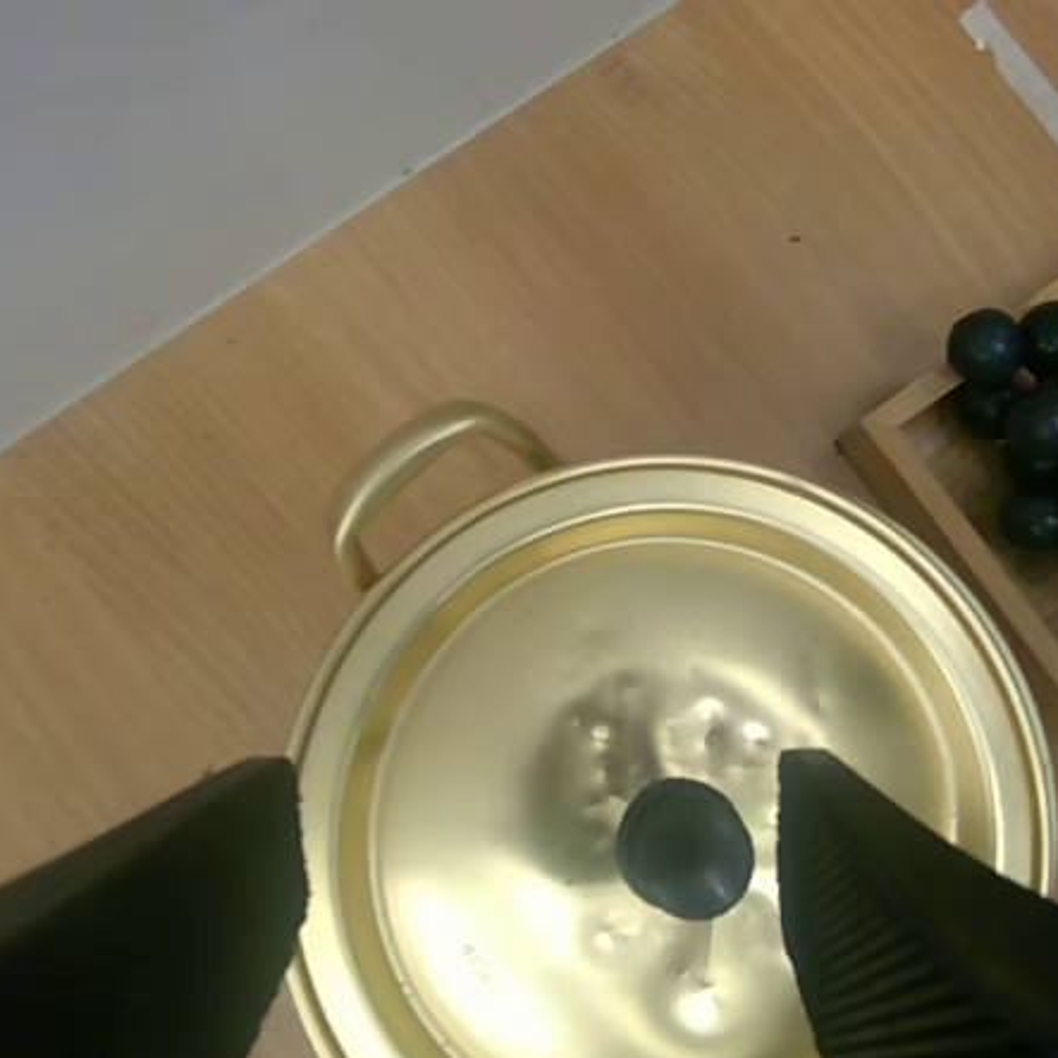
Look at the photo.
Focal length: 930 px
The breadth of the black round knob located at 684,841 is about 2.7 centimetres.
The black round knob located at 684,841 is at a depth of 17.7 centimetres.
